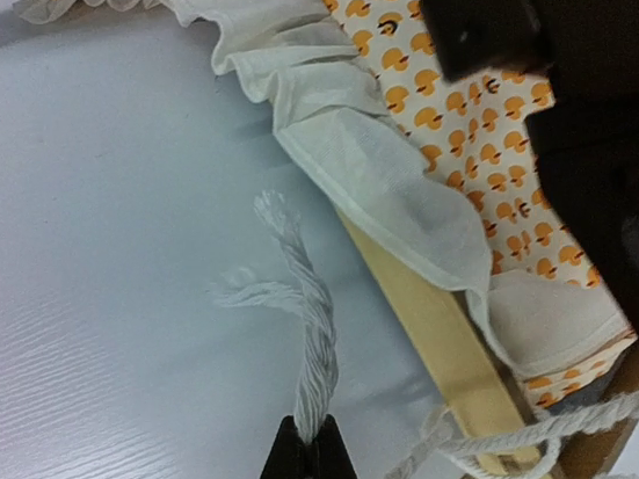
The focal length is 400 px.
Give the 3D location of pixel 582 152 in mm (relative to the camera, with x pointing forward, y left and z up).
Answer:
(56, -44, 14)

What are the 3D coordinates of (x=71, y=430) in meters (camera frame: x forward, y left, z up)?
(0.183, 0.144, -0.113)

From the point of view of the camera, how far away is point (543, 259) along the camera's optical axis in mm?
233

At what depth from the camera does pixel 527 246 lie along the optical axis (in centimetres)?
23.3

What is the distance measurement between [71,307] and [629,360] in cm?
38.0

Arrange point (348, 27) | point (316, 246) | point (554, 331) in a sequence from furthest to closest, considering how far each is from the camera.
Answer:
point (316, 246) > point (348, 27) > point (554, 331)

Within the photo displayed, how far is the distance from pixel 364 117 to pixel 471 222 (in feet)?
0.256

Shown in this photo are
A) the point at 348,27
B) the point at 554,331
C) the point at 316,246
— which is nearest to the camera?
the point at 554,331

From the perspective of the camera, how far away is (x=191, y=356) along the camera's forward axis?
0.227 metres

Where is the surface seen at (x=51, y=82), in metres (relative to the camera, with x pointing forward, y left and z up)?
(0.278, 0.237, 0.137)

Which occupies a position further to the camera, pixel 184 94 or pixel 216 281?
pixel 184 94

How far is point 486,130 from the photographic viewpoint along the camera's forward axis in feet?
0.814

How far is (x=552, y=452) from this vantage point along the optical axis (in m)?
0.149

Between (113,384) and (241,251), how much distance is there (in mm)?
122

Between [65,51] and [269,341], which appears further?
[65,51]

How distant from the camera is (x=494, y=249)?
222 mm

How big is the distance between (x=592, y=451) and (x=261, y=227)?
258 millimetres

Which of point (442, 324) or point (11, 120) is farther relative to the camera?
point (11, 120)

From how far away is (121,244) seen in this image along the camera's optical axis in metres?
0.243

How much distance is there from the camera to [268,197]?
292 mm

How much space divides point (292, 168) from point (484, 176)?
146mm

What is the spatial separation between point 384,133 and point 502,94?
4.46 inches

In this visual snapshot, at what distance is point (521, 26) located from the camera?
0.133 feet
